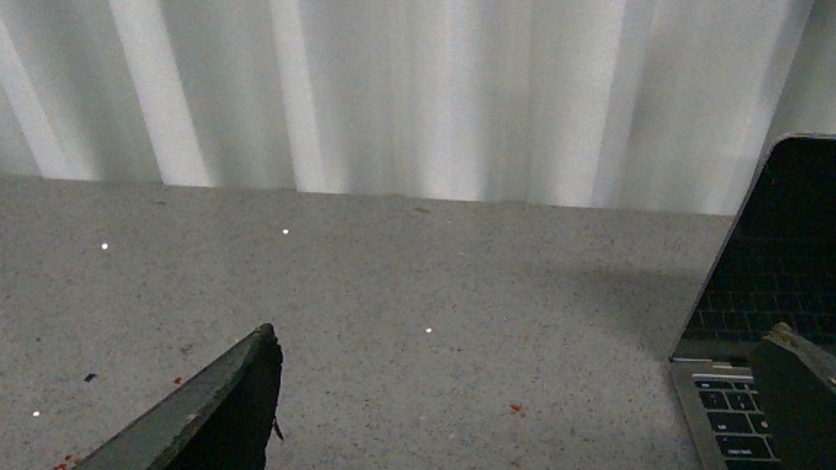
**What's the range from the camera to the laptop seen at (814, 301)? Answer in inches.**
It's about 14.8 in away.

**how much to nudge the hand left or right for the laptop seen at (814, 301)
Answer in inches.**
Estimate: 8.6 in to the right.

